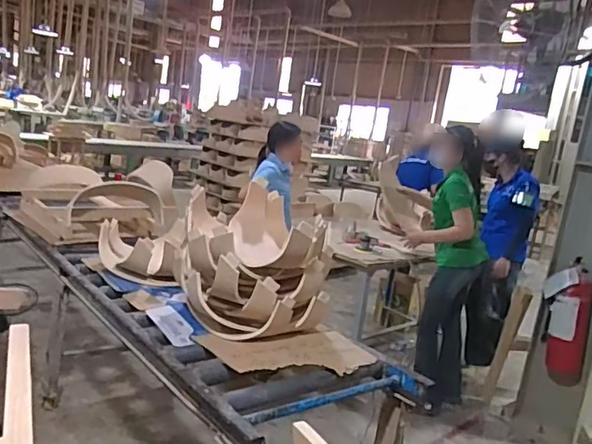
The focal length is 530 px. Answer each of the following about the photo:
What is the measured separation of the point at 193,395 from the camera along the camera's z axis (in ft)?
4.72

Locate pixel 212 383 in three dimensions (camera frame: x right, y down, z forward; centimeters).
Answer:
(-23.3, 44.8, 147.4)

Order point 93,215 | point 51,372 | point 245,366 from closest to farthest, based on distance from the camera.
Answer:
1. point 245,366
2. point 51,372
3. point 93,215

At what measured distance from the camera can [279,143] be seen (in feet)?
9.13

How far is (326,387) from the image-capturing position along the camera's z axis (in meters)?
1.60

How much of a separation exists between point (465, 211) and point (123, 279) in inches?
63.21

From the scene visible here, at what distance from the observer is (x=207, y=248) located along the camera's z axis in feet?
5.27

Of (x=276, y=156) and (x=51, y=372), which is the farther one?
(x=276, y=156)

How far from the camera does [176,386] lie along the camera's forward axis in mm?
1513

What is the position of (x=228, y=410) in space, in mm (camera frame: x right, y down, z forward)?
(-167, 464, 1308)

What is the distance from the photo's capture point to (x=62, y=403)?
2.33 metres

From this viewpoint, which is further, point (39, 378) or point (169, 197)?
point (169, 197)

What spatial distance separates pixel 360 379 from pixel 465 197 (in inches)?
51.35

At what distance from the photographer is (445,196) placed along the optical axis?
8.849 ft

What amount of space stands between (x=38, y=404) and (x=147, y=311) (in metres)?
0.89

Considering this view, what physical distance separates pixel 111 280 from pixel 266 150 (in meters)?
1.11

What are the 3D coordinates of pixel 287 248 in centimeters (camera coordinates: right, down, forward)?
(-2.5, 7.9, 157.8)

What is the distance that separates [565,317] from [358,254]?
100.3 cm

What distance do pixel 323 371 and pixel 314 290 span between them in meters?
0.26

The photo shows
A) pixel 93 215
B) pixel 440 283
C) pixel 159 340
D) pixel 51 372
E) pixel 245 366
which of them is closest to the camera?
pixel 245 366

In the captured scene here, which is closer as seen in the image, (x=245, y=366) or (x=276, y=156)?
(x=245, y=366)

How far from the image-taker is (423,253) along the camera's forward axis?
2866 mm

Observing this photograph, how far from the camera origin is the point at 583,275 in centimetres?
254.2
